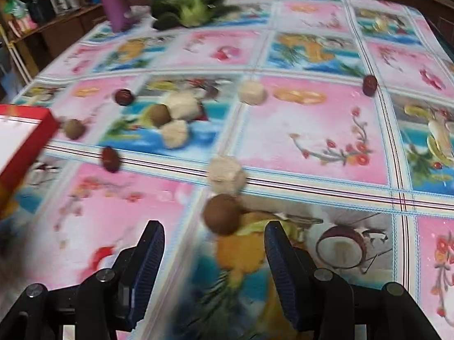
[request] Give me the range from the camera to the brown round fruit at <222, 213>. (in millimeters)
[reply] 145 mm.
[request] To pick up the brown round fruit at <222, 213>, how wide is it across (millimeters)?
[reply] 23 mm.
